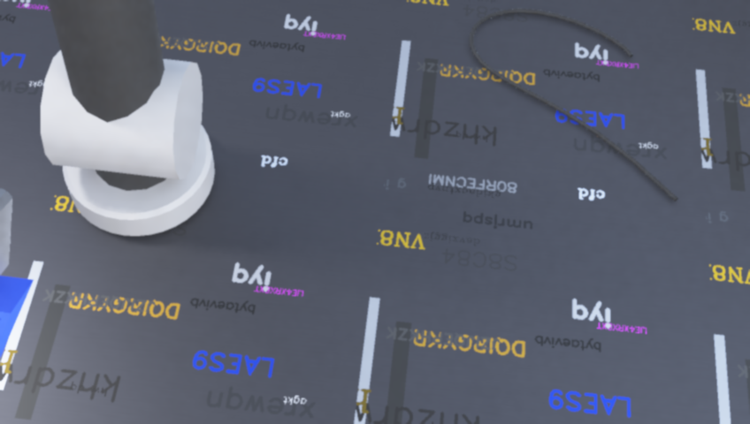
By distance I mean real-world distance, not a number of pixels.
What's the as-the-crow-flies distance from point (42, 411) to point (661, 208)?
0.573 meters
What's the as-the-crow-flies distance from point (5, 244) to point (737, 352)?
0.656 meters
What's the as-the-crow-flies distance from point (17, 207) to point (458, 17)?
0.478 meters
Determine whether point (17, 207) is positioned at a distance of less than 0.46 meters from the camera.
No
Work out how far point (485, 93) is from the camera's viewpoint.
1.063 meters
